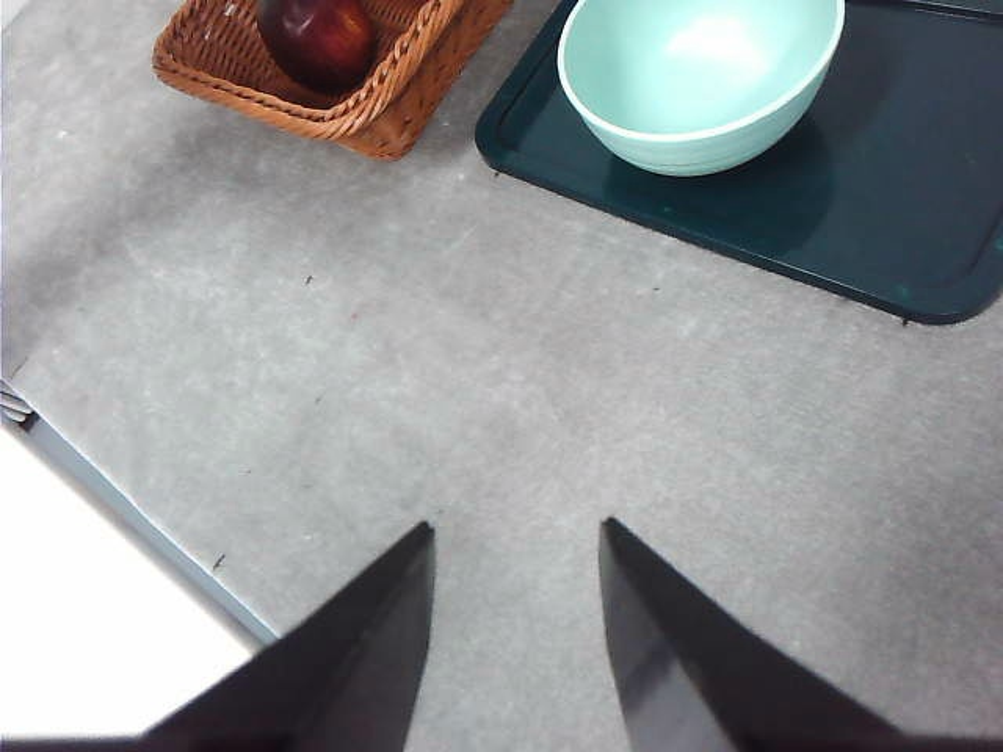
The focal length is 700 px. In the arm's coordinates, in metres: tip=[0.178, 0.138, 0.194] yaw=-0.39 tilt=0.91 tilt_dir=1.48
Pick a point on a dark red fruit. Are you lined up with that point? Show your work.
Dark red fruit: at (322, 35)
Where the gripper would land, going straight down: (679, 654)
Error right in the image ≈ -0.158 m
Error up in the image ≈ 0.331 m
Image right, in the arm's axes = (cos(yaw), sin(yaw)) = (cos(-0.39), sin(-0.39)) = (0.925, -0.380)
Image up, in the arm's axes = (-sin(yaw), cos(yaw)) = (0.380, 0.925)
Move = error right · image right + error up · image up = -0.158 · (0.925, -0.380) + 0.331 · (0.380, 0.925) = (-0.020, 0.366) m
Target = tip + move = (0.178, 0.138) + (-0.020, 0.366) = (0.158, 0.504) m
Length of the move = √((-0.020)² + 0.366²) = 0.367 m
Lined up (within 0.02 m)? 0.367 ≥ 0.02, so no
